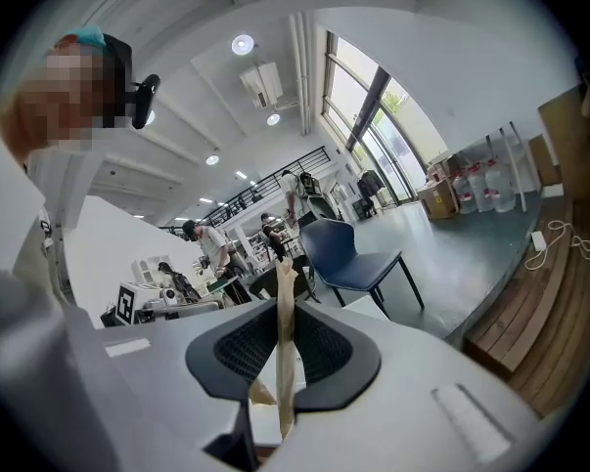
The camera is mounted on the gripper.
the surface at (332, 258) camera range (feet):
3.3
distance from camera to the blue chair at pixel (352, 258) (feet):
3.5
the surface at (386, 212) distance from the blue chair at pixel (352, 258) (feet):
11.9
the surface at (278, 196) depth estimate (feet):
19.2
